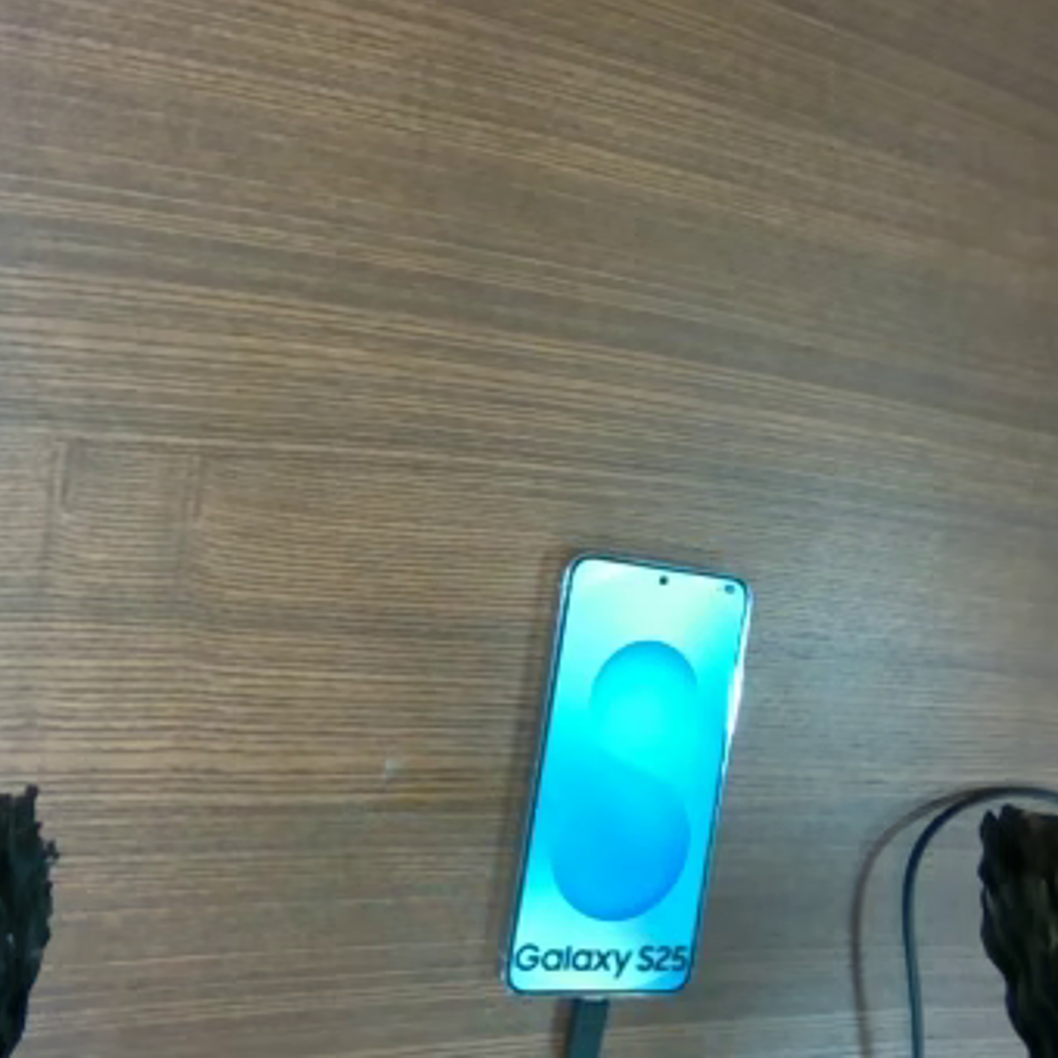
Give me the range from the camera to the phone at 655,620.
0.343 m
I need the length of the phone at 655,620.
0.145 m
